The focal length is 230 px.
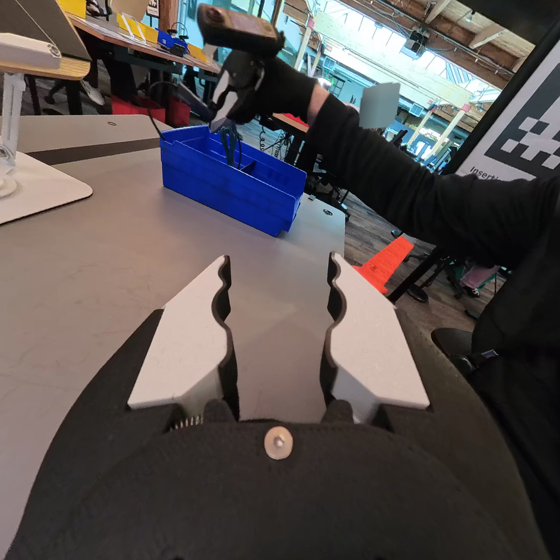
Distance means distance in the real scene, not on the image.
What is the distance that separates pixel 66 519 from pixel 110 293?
0.947ft

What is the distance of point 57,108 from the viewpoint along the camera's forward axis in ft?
7.036

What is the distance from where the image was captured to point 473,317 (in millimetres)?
2288

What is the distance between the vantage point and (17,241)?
0.282 m

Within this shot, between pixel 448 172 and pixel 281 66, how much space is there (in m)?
0.433

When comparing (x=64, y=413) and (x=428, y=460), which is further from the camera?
(x=64, y=413)

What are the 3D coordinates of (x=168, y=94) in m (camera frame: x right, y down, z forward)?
(-1.357, -2.258, 2.858)

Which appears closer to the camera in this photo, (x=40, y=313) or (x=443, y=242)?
(x=40, y=313)

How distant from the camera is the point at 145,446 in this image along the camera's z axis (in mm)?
49

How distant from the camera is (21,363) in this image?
0.663 ft

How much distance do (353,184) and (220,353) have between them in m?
0.476

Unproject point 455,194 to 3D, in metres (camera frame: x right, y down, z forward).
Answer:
(0.291, -0.142, 0.389)

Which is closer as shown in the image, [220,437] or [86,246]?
[220,437]

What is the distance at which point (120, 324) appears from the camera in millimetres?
257

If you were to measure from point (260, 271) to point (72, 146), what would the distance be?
469 mm

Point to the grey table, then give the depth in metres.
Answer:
(91, 272), 0.290 metres

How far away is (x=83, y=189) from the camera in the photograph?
39.0 cm

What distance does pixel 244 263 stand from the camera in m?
0.415
